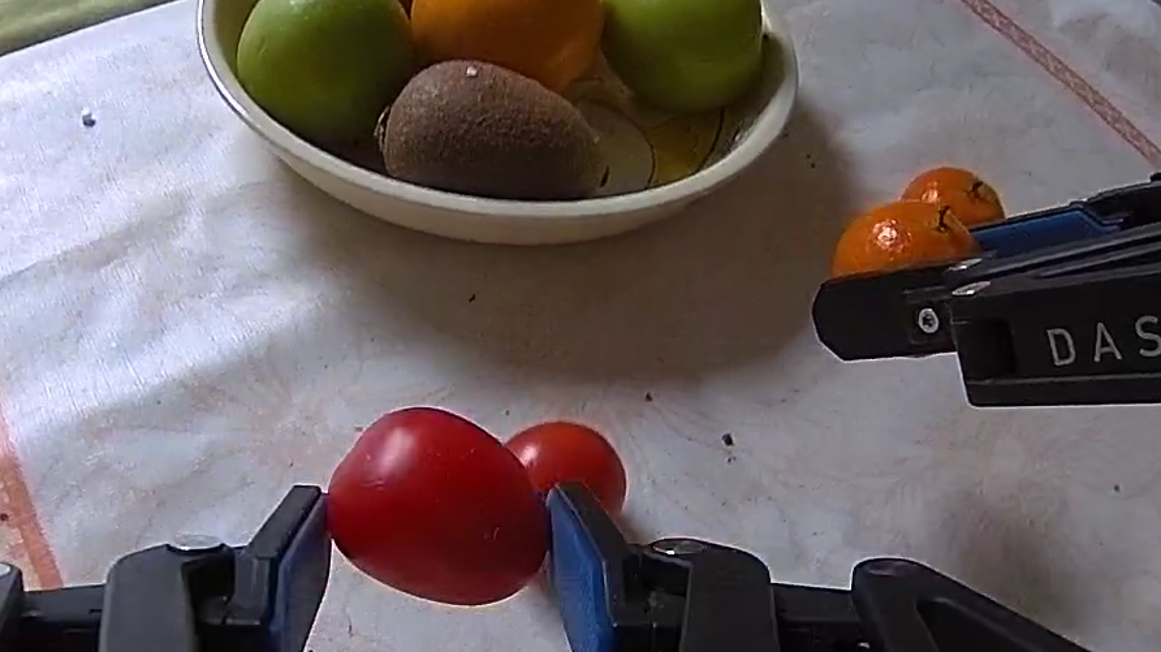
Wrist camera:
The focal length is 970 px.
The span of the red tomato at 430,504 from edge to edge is 3.4 cm.
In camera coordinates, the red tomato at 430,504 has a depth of 13.6 cm.
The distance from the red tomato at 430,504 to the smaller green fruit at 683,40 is 20.4 cm.
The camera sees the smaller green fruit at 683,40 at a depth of 29.1 cm.
